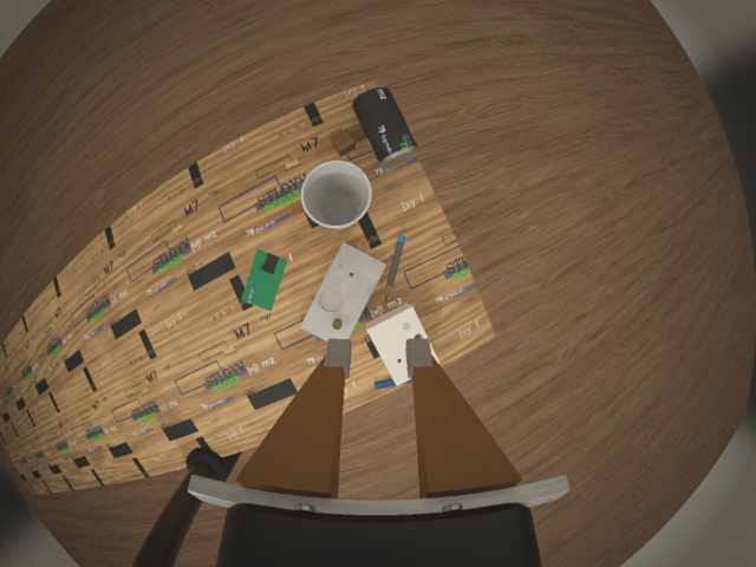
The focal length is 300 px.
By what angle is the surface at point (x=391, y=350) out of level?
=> Roughly 0°.
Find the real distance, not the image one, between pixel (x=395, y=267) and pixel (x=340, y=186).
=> Roughly 15 cm.
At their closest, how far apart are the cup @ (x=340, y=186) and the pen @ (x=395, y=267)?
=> Roughly 7 cm.
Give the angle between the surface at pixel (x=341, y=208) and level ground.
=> Roughly 0°.
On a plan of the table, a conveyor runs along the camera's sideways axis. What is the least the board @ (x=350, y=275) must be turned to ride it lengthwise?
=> Roughly 62°.
